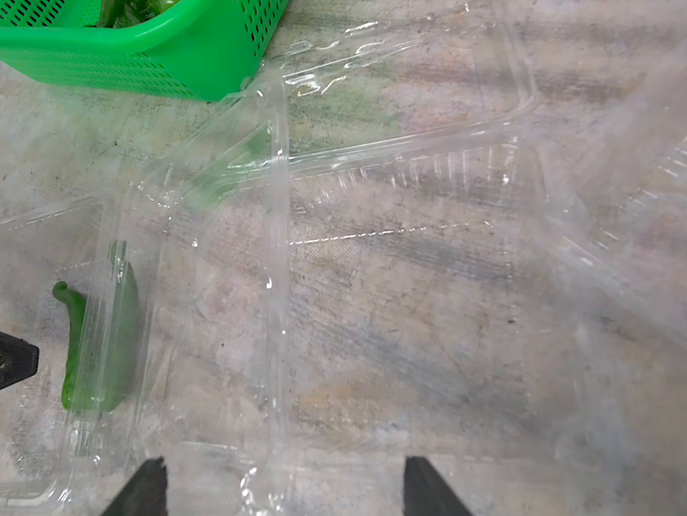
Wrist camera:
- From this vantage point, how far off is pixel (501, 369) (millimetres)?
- 208 millimeters
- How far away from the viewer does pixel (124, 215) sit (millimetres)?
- 312 millimeters
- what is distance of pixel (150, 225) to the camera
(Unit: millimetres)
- 300 millimeters
